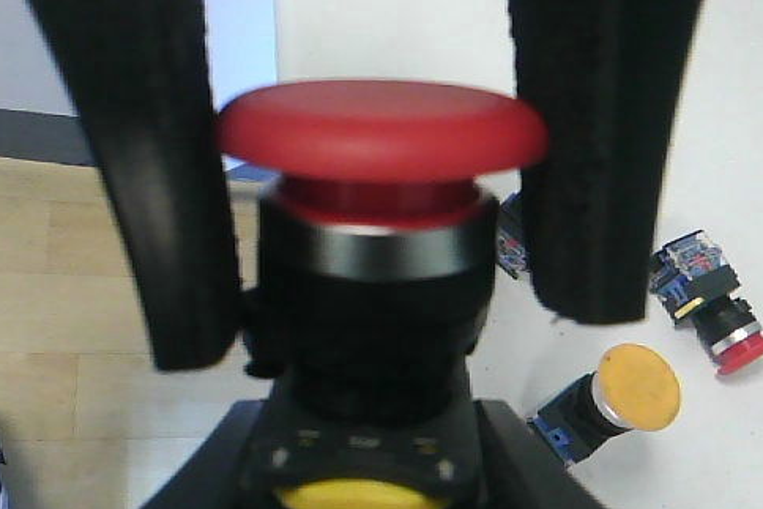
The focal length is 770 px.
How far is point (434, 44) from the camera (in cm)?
48.7
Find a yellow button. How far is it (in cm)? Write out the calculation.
Pixel: (636, 382)
Edges: (600, 361), (677, 410)
Apparent size = √((677 − 600)² + (410 − 361)²) = 91 px
Actual size ≈ 3.8 cm
Depth = focal length × actual size / apparent size = 770 × 3.8 / 91 = 32.2 cm
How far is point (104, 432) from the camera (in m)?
1.010
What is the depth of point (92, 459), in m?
0.992
